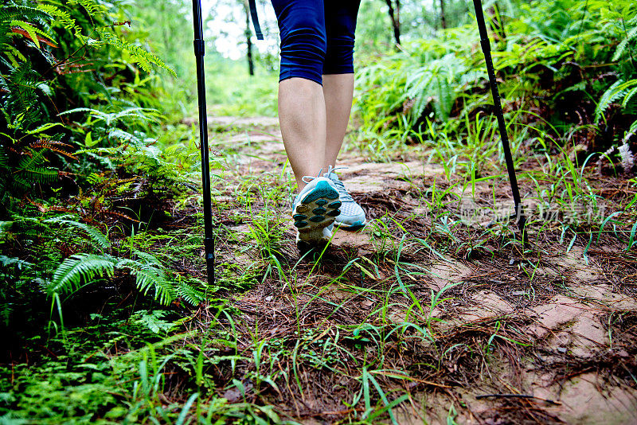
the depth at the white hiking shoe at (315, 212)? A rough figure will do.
Around 1.3 m.
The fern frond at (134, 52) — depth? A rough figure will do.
Around 1.3 m.
